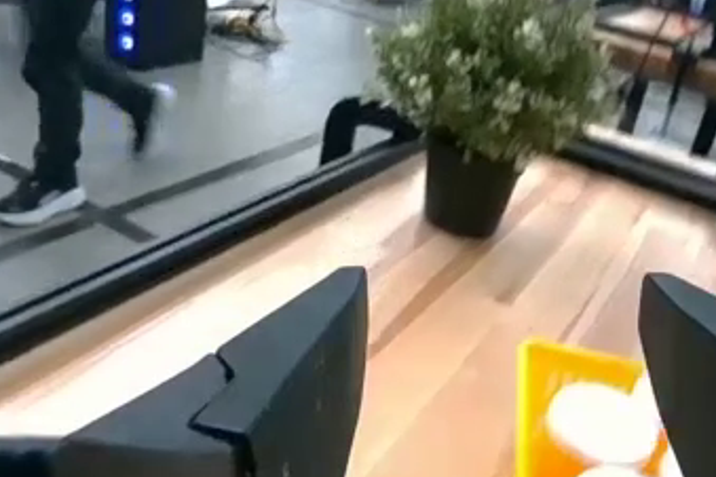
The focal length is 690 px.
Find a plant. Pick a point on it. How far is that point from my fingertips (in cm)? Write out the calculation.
Where the fingertips would meet: pixel (516, 309), depth ≈ 11.0 cm
Plant: pixel (493, 66), depth ≈ 48.1 cm
Ahead = object depth − fingertip depth = 48.1 − 11.0 = 37.1 cm
Right of the fingertips ≈ 1.8 cm
Down from the fingertips ≈ -10.6 cm
Distance = √(ahead² + right² + down²) = √(37.1² + 1.8² + (-10.6)²) = 38.6 cm
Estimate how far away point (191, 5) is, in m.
3.408
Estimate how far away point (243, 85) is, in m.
3.361
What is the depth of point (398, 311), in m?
0.453
